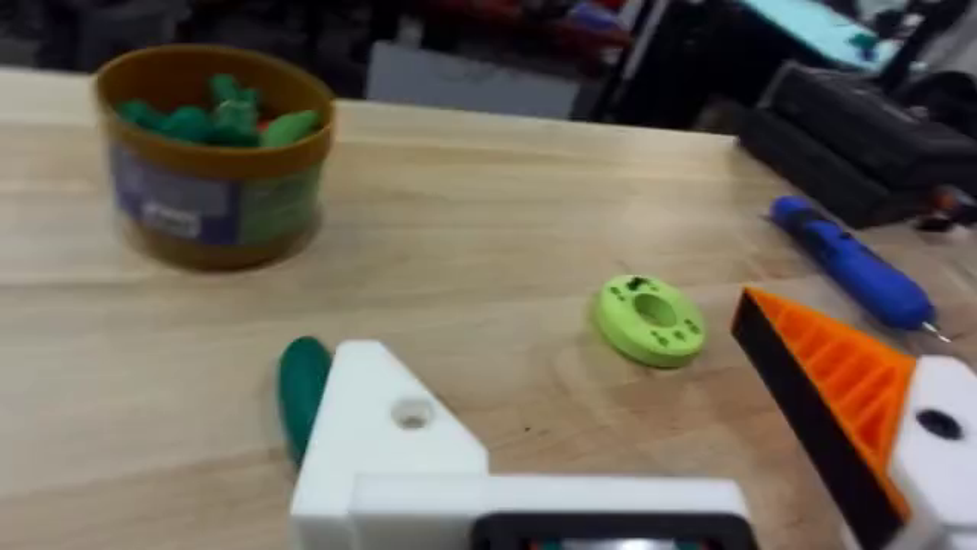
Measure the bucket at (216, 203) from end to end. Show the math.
Physical span ≈ 16.1 cm
Edge pixels: (214, 46), (214, 268)
Span in the image = 268 − 46 = 222 px
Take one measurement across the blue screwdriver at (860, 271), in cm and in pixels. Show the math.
Physical span ≈ 4.7 cm
Edge pixels: (846, 290), (875, 253)
Span in the image = √((875 − 846)² + (290 − 253)²) = 47 px
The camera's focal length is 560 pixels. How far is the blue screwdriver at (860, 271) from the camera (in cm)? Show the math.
Distance from the camera = focal length × physical span ÷ span in the image = 560 × 4.7 ÷ 47 = 56.0 cm
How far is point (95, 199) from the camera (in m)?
0.397
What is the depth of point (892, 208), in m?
0.734
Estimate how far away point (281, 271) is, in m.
0.394
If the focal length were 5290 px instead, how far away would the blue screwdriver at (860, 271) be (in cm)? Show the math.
Distance from the camera = focal length × physical span ÷ span in the image = 5290 × 4.7 ÷ 47 = 529.0 cm
